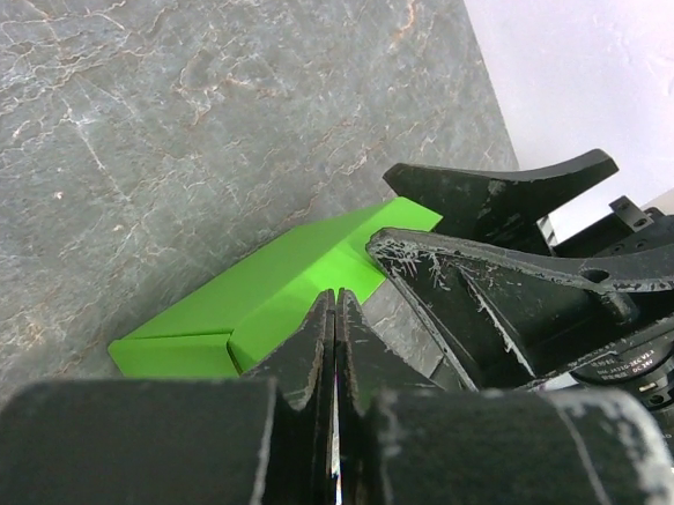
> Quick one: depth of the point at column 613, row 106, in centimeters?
58.1 cm
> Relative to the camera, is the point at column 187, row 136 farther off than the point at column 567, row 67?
No
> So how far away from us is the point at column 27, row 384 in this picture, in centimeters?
16.5 cm
